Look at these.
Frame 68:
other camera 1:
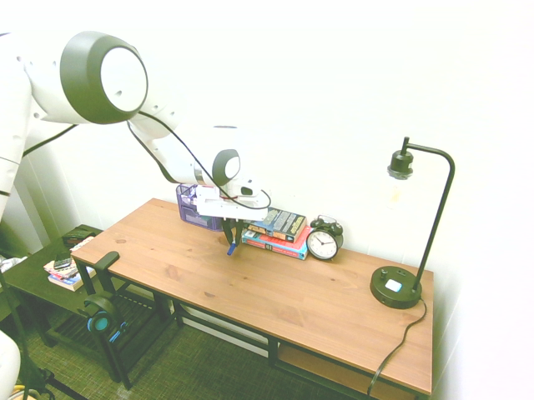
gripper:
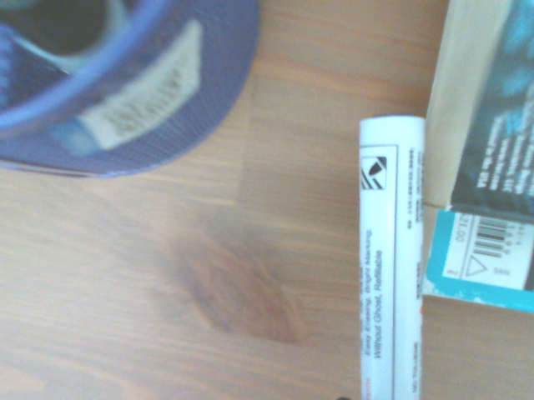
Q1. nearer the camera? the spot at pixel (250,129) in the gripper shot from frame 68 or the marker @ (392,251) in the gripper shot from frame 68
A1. The marker @ (392,251) in the gripper shot from frame 68

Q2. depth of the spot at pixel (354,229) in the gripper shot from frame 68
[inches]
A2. 7.2 inches

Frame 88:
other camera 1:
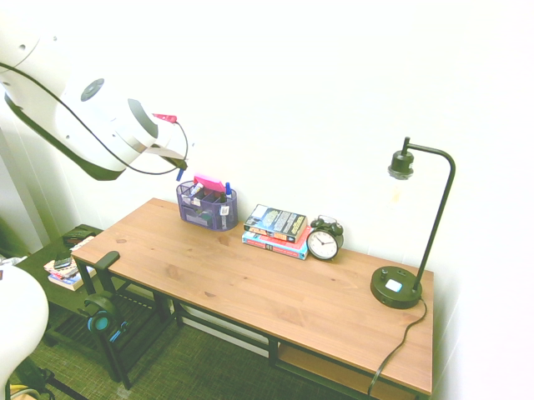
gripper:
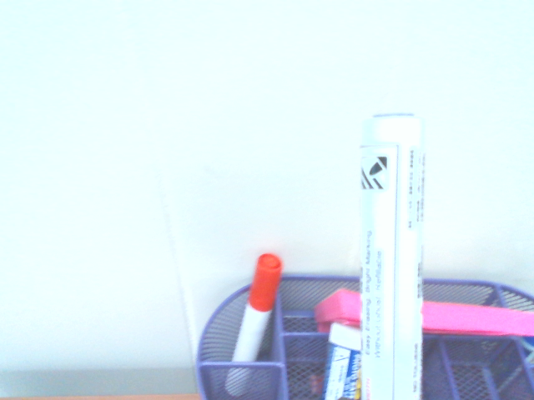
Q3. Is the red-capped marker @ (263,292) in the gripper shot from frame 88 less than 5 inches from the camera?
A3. Nope

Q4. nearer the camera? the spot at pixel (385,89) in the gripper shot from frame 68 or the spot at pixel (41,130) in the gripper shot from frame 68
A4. The spot at pixel (41,130) in the gripper shot from frame 68

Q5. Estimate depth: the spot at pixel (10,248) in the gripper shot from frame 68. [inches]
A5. 7.0 inches

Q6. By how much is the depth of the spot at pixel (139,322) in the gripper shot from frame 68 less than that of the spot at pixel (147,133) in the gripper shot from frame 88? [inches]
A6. 1.4 inches

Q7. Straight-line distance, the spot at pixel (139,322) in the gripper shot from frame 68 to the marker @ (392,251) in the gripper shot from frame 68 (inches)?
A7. 4.0 inches

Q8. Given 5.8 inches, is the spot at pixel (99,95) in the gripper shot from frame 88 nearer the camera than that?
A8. Nope

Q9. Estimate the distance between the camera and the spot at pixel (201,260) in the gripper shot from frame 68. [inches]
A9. 7.2 inches

